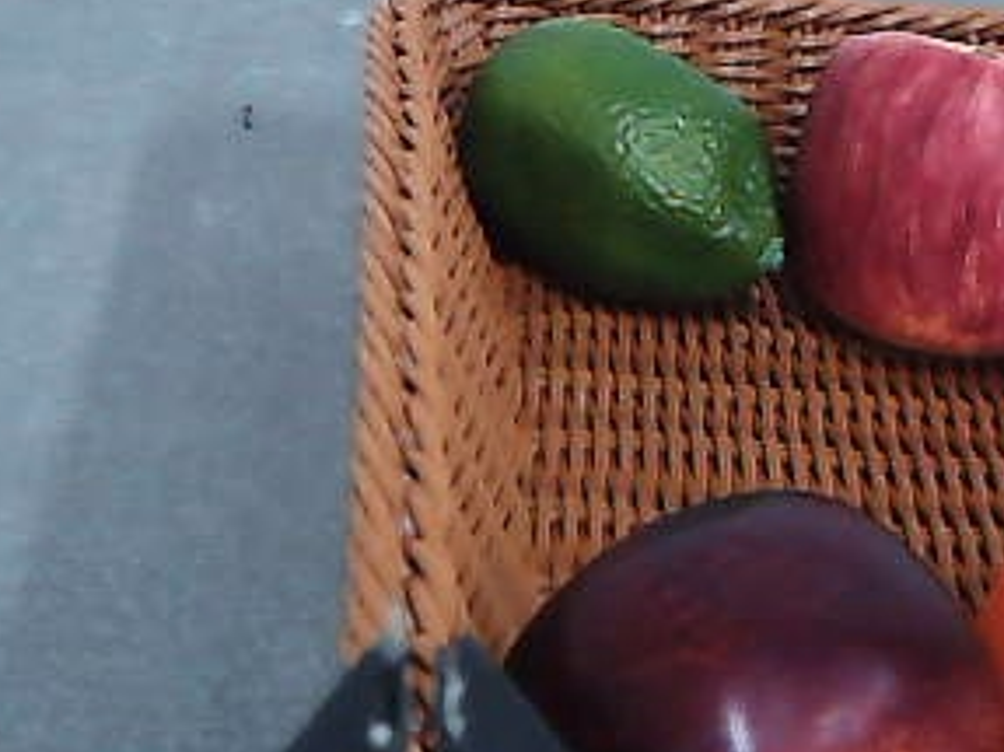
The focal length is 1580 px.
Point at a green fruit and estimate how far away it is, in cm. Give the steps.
Position in the image: (620, 173)
Edge pixels: (472, 91), (781, 256)
Span in pixels = sqrt((781 - 472)**2 + (256 - 91)**2) = 350 px
True span ~ 8.1 cm
Distance = focal length * true span / span in pixels = 1580 * 8.1 / 350 = 36.6 cm
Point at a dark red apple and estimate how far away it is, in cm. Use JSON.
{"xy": [753, 669], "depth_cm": 20.0}
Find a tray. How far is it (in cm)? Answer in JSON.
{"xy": [536, 417], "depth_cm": 33.4}
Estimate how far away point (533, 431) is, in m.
0.33
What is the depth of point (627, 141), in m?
0.35
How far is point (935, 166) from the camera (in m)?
0.33
